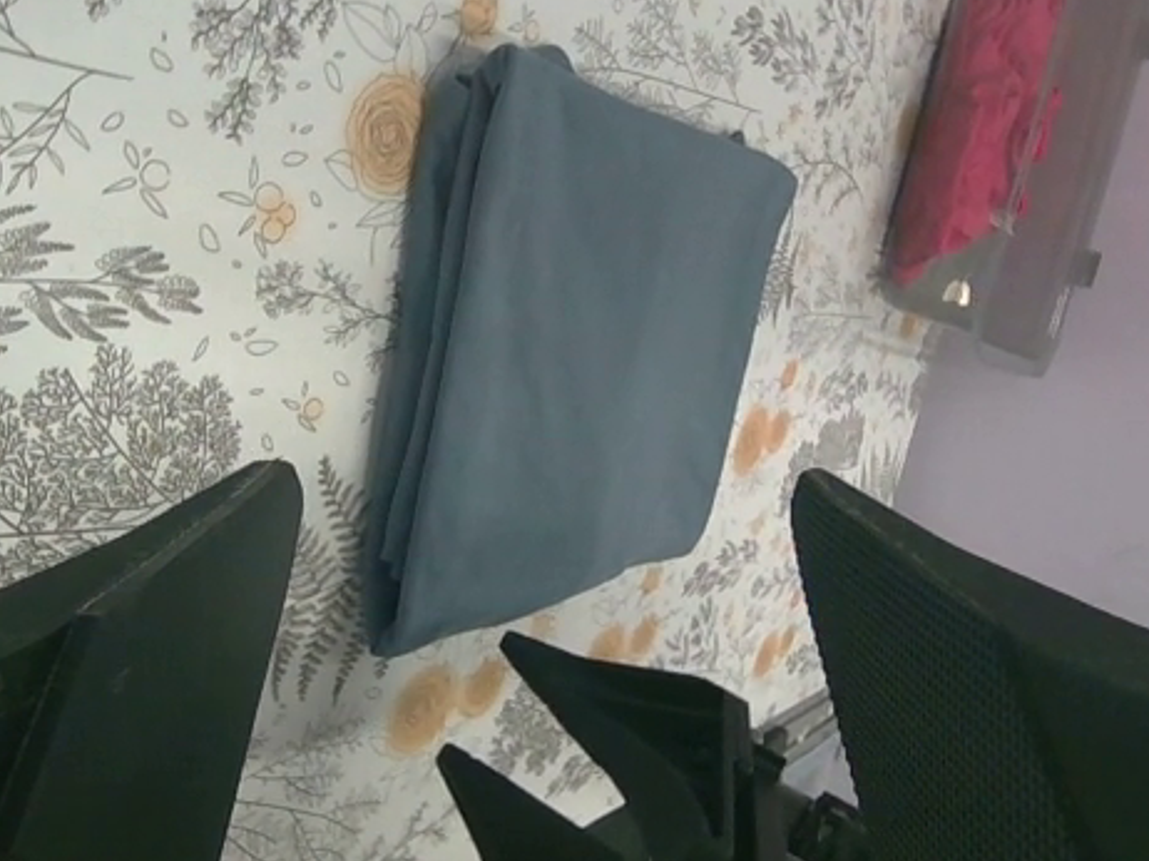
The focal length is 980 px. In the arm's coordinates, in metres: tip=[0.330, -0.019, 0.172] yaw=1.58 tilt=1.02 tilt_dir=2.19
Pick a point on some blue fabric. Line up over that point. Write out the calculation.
Blue fabric: at (590, 235)
Where the gripper would land: (29, 300)
Offset right in the image ≈ 0.196 m
Offset up in the image ≈ -0.016 m (as if seen from straight overhead; perspective puts the point's pixel above the landing spot)
Image right, in the arm's axes = (cos(yaw), sin(yaw)) = (cos(1.58), sin(1.58)) = (-0.009, 1.000)
Image up, in the arm's axes = (-sin(yaw), cos(yaw)) = (-1.000, -0.009)
Move = offset right × image right + offset up × image up = 0.196 × (-0.009, 1.000) + (-0.016) × (-1.000, -0.009) = (0.014, 0.196) m
New position = tip + move = (0.330, -0.019) + (0.014, 0.196) = (0.344, 0.177) m
Distance to move = √(0.014² + 0.196²) = 0.196 m
Lined up before moving (within 0.02 m)? 0.196 ≥ 0.02, so no
